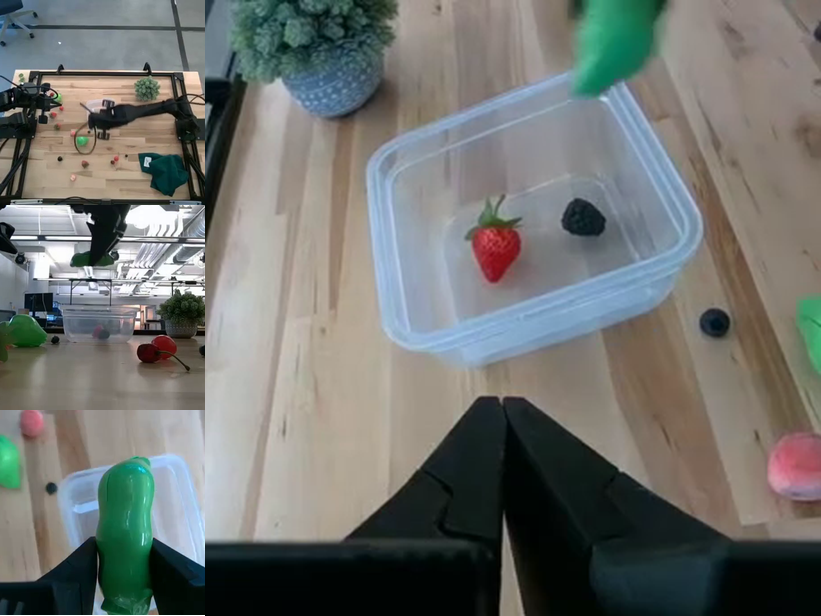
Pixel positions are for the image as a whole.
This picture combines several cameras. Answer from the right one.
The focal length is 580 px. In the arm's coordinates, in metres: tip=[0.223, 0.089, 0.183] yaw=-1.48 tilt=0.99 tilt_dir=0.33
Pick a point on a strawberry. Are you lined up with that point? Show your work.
Strawberry: pixel (495, 241)
Where the gripper would land if lowered straight down: (628, 596)
Error right in the picture ≈ -0.045 m
Error up in the picture ≈ 0.201 m
Picture right, in the arm's axes = (cos(yaw), sin(yaw)) = (cos(-1.48), sin(-1.48)) = (0.091, -0.996)
Picture up, in the arm's axes = (-sin(yaw), cos(yaw)) = (0.996, 0.091)
Move = error right × picture right + error up × picture up = -0.045 × (0.091, -0.996) + 0.201 × (0.996, 0.091) = (0.196, 0.063) m
New position = tip + move = (0.223, 0.089) + (0.196, 0.063) = (0.419, 0.152) m
Distance to move = √(0.196² + 0.063²) = 0.206 m
Lined up (within 0.02 m)? 0.206 ≥ 0.02, so no
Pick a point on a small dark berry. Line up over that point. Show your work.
Small dark berry: pixel (716, 322)
Where the gripper would land if lowered straight down: (628, 596)
Error right in the picture ≈ 0.068 m
Error up in the picture ≈ 0.131 m
Picture right, in the arm's axes = (cos(yaw), sin(yaw)) = (cos(-1.48), sin(-1.48)) = (0.091, -0.996)
Picture up, in the arm's axes = (-sin(yaw), cos(yaw)) = (0.996, 0.091)
Move = error right × picture right + error up × picture up = 0.068 × (0.091, -0.996) + 0.131 × (0.996, 0.091) = (0.137, -0.056) m
New position = tip + move = (0.223, 0.089) + (0.137, -0.056) = (0.360, 0.033) m
Distance to move = √(0.137² + (-0.056)²) = 0.148 m
Lined up before moving (within 0.02 m)? 0.148 ≥ 0.02, so no
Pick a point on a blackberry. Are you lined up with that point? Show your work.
Blackberry: pixel (584, 218)
Where the gripper would land if lowered straight down: (628, 596)
Error right in the picture ≈ 0.010 m, ignoring height (the point only appears left of the landing spot because of the viewpoint)
Error up in the picture ≈ 0.213 m
Picture right, in the arm's axes = (cos(yaw), sin(yaw)) = (cos(-1.48), sin(-1.48)) = (0.091, -0.996)
Picture up, in the arm's axes = (-sin(yaw), cos(yaw)) = (0.996, 0.091)
Move = error right × picture right + error up × picture up = 0.010 × (0.091, -0.996) + 0.213 × (0.996, 0.091) = (0.213, 0.009) m
New position = tip + move = (0.223, 0.089) + (0.213, 0.009) = (0.436, 0.098) m
Distance to move = √(0.213² + 0.009²) = 0.213 m
Lined up (within 0.02 m)? 0.213 ≥ 0.02, so no
